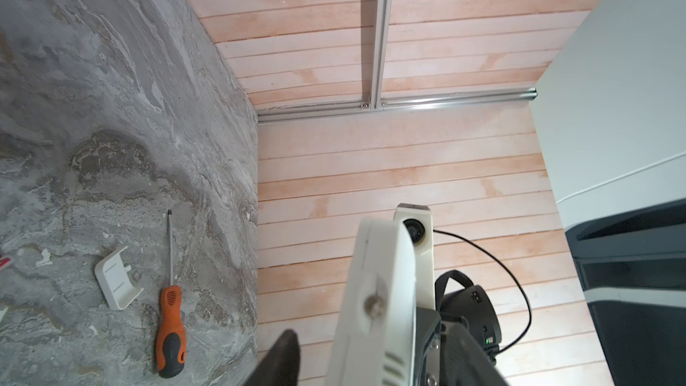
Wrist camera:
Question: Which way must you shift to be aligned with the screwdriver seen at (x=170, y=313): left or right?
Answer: Left, that's it.

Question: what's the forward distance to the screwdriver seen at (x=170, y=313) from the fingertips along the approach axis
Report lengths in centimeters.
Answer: I'd say 19 cm.

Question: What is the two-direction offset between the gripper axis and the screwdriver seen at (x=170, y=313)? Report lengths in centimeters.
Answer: You'd move 26 cm to the left and 22 cm down.

